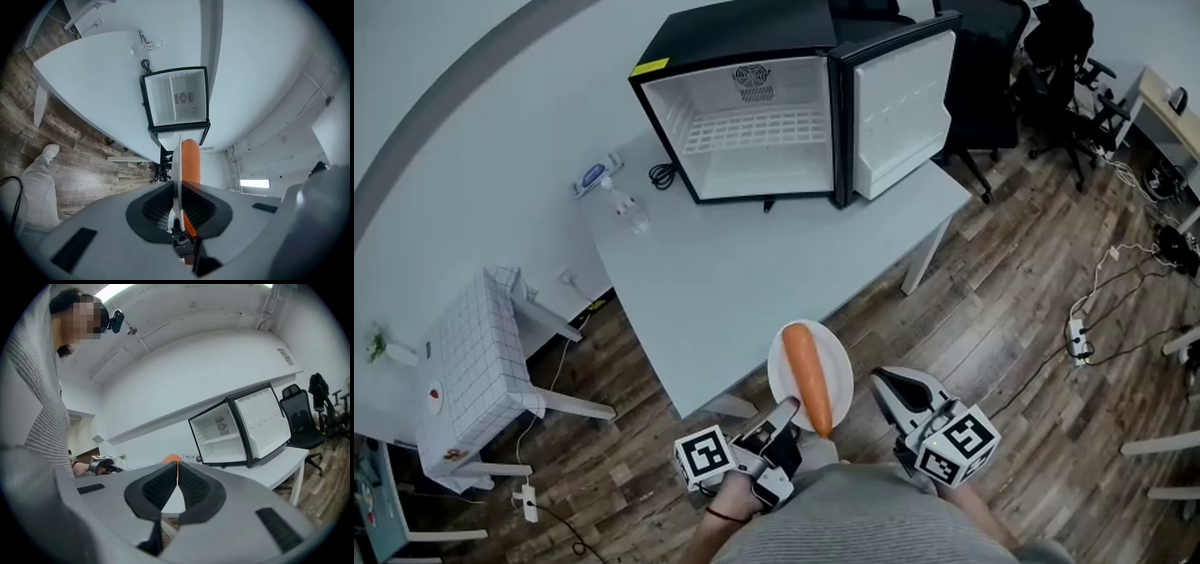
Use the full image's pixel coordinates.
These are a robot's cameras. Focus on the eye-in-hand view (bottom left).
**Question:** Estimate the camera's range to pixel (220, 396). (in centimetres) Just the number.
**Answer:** 113.3

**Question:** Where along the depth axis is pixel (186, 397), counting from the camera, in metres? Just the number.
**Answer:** 1.230

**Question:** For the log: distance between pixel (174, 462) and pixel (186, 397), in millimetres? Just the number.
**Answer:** 1216

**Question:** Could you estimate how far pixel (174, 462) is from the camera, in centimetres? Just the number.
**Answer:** 10.2

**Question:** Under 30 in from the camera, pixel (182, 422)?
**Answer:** no

